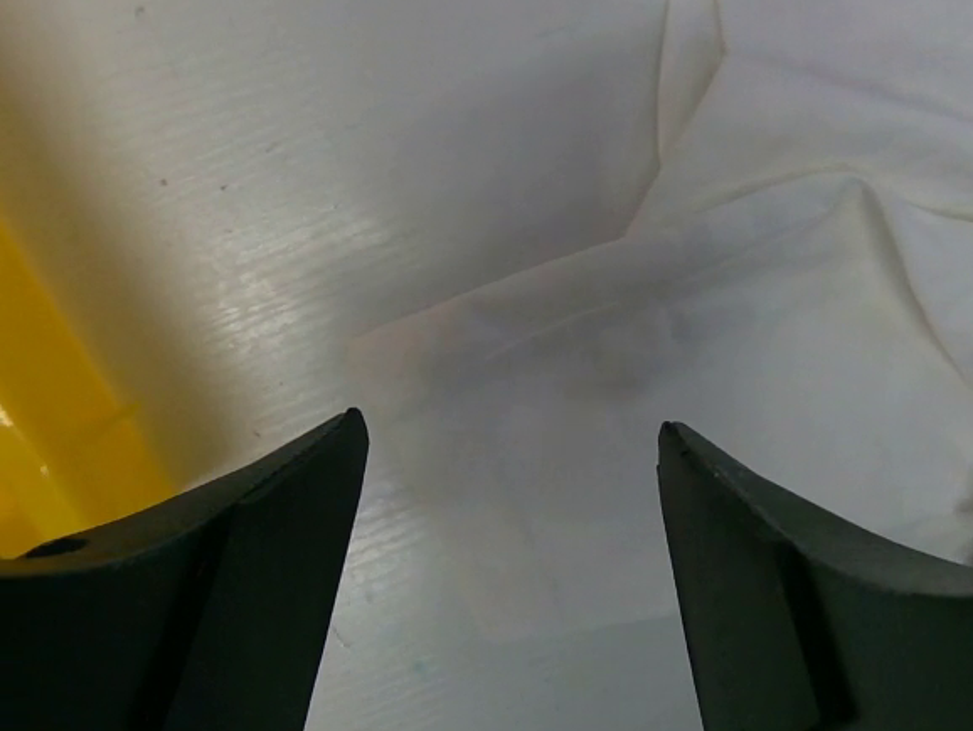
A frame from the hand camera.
How far away does the white cloth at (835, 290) sit from the point where this was shot? Give it in centimeters. Tell me briefly.
Maybe 21.0 cm.

Horizontal alignment with the white cloth requires moving which way, left or right? Tell me briefly.
Easy: right.

